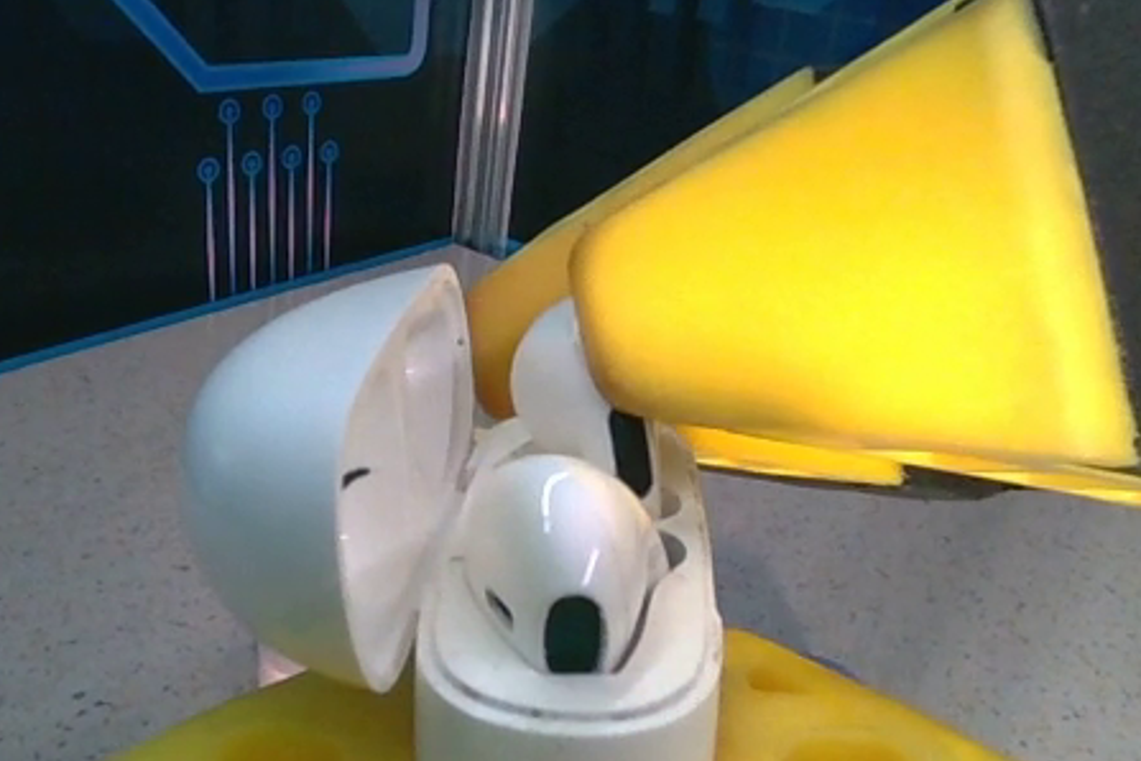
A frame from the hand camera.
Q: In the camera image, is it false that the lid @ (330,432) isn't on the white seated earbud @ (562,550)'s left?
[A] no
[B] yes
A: B
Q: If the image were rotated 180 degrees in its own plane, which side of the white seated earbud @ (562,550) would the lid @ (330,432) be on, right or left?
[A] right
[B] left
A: A
